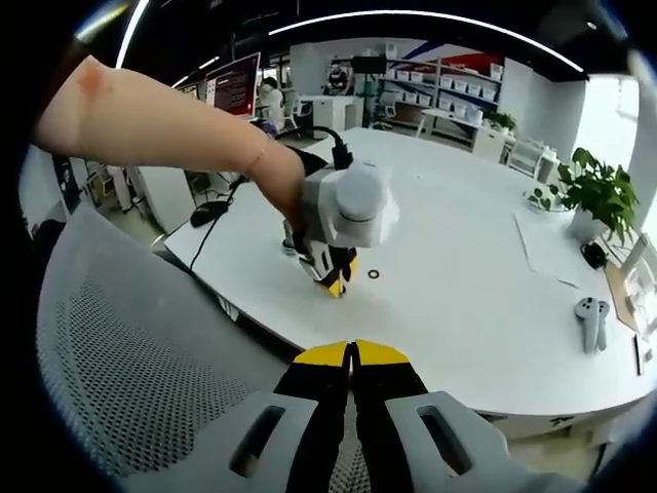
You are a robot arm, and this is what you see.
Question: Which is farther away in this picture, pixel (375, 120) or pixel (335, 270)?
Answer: Pixel (375, 120)

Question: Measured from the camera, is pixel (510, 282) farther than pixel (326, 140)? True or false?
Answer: False

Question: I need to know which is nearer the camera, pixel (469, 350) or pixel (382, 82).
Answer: Pixel (469, 350)

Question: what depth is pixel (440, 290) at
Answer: 330 millimeters

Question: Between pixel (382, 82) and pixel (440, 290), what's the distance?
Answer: 5798 millimeters

